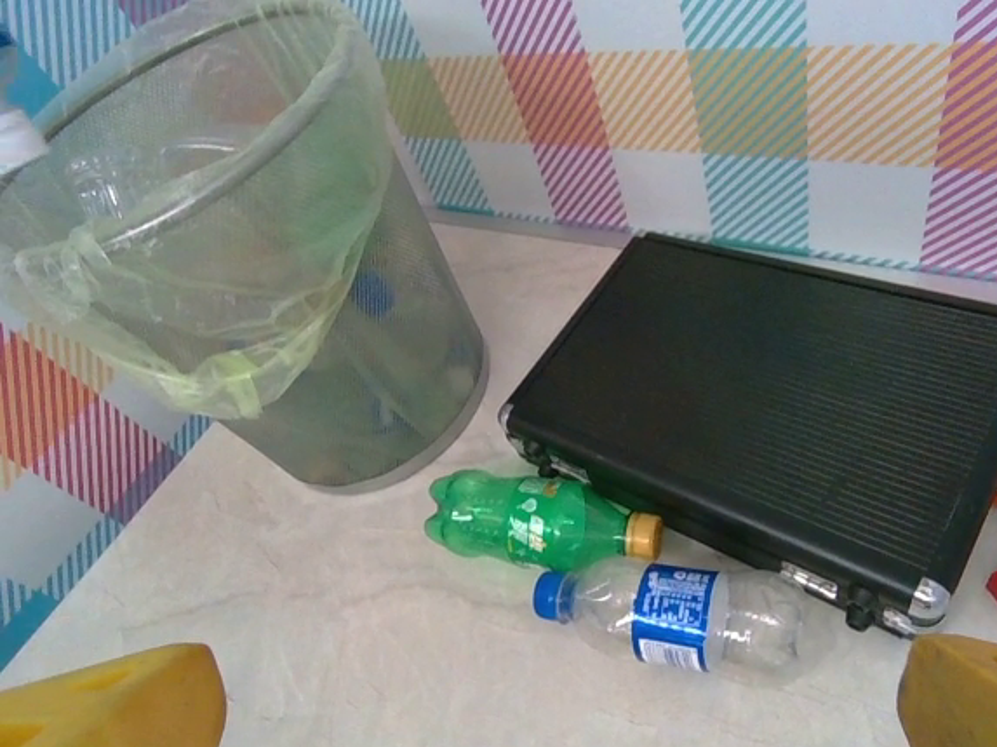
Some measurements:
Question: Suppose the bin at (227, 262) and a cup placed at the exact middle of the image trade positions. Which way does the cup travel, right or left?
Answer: Left.

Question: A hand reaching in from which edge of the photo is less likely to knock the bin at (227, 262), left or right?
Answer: Right.

